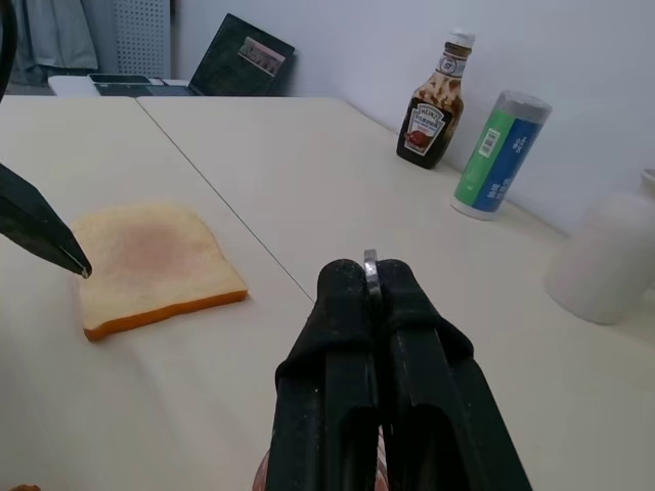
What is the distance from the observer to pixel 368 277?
0.087 metres

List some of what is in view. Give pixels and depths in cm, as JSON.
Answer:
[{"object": "thinner pale slice", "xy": [153, 262], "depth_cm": 30.7}]

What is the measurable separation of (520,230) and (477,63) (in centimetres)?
25.7

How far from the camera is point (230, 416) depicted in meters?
0.235

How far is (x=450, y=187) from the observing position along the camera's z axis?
578 millimetres

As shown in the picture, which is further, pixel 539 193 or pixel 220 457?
pixel 539 193

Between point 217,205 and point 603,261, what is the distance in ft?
1.215

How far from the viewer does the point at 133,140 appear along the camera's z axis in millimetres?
488

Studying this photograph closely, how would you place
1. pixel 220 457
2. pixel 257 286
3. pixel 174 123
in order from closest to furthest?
pixel 220 457 → pixel 257 286 → pixel 174 123

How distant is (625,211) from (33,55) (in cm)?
149.6

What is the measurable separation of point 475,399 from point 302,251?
0.321 m

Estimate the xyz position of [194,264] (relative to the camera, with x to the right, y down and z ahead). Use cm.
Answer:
(-10.0, 1.5, 31.7)

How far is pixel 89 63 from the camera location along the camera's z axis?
1230mm

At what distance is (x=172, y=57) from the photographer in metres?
1.446

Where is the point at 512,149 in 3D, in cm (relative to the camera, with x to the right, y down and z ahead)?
(21.7, -10.9, 45.9)

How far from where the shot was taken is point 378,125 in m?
0.735

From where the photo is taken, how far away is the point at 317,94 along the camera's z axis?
0.872m
